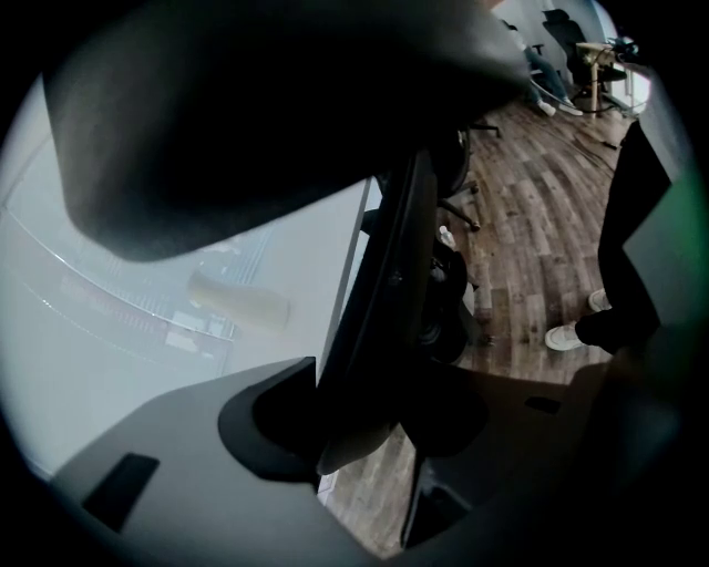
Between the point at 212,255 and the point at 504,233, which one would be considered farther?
the point at 504,233

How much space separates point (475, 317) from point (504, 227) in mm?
624

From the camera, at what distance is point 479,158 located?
3.647 ft

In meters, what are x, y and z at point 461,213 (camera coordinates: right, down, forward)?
(0.736, -0.461, 0.979)

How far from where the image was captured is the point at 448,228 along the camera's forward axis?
3.697 feet

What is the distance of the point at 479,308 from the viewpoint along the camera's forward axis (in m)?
0.81

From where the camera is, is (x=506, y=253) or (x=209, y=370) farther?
(x=506, y=253)

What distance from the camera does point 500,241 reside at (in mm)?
835

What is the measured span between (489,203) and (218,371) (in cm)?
186.3

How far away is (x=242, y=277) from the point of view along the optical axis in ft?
2.15

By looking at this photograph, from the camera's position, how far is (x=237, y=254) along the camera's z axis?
65.0cm

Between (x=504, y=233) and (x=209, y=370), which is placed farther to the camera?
(x=504, y=233)

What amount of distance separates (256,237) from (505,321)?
4.379ft

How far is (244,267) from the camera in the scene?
0.67 m

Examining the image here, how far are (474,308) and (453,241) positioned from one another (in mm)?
471

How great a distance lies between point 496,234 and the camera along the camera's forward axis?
0.86m

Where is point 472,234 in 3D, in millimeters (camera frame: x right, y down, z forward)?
(814, -318, 982)

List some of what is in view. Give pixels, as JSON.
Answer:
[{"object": "desk", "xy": [122, 331]}, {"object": "backrest", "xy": [276, 100]}]
